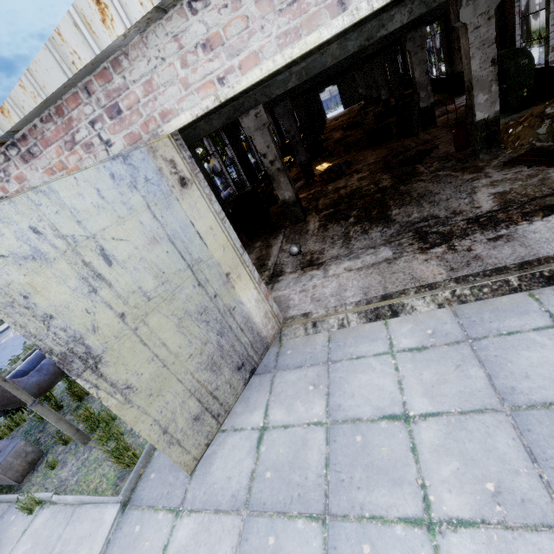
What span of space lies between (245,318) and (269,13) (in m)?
4.06

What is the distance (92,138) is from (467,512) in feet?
20.8

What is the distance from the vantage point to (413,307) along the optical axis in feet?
15.3

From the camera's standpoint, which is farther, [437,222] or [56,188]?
[437,222]

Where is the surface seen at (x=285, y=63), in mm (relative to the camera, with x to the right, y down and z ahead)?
(96, -2501, 3246)

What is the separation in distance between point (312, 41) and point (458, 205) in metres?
5.27

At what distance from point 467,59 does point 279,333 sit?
847cm

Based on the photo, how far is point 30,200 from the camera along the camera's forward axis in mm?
2664

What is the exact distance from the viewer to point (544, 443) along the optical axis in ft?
8.66

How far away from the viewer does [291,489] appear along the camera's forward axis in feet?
10.7

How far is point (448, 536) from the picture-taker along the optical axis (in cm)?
242

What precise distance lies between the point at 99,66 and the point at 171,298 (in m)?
3.15

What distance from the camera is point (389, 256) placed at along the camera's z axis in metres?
6.04

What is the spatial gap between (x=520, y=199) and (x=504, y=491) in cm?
560

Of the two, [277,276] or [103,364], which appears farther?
[277,276]

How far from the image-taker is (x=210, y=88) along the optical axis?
3.53 m

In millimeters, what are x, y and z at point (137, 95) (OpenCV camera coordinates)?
(-1873, -2430, 3711)

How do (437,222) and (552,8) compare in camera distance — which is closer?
(437,222)

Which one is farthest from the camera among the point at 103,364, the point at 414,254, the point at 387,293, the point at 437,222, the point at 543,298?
the point at 437,222

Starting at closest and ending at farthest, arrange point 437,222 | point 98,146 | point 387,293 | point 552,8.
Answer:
1. point 98,146
2. point 387,293
3. point 437,222
4. point 552,8

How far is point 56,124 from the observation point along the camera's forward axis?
4.11 metres

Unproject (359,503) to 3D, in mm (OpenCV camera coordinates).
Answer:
(858, 2349, 2875)

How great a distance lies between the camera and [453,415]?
3.16 m
